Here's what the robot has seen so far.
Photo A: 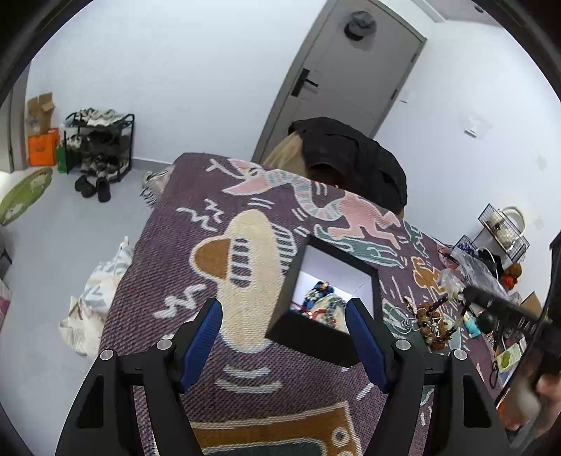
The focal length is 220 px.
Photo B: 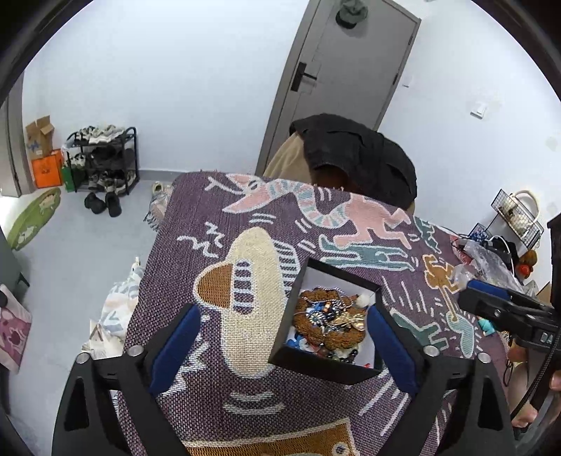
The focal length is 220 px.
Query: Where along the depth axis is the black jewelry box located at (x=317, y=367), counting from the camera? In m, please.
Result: 0.177m.
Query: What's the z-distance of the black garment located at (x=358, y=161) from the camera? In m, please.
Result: 0.610m.
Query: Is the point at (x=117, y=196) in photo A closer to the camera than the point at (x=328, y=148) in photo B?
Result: No.
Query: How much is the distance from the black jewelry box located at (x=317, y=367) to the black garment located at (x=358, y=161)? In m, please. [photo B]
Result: 0.604m.
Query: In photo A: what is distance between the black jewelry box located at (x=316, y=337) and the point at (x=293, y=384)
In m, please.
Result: 0.053m.
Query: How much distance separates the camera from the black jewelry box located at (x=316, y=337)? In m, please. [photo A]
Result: 0.177m.
